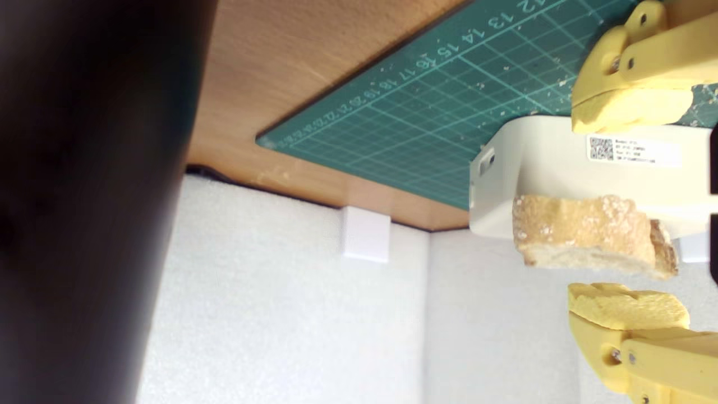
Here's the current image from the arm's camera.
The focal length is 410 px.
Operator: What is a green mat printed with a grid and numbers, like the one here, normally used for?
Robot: It is used to protect the surface below while cutting and to help measure materials.
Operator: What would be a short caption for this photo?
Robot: Yellow gripper fingers around bread
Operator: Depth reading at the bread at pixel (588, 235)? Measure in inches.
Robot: 8.2 in
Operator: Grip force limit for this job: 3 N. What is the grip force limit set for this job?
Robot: The grip force limit is 3 N.
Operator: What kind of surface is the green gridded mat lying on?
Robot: A brown wooden surface
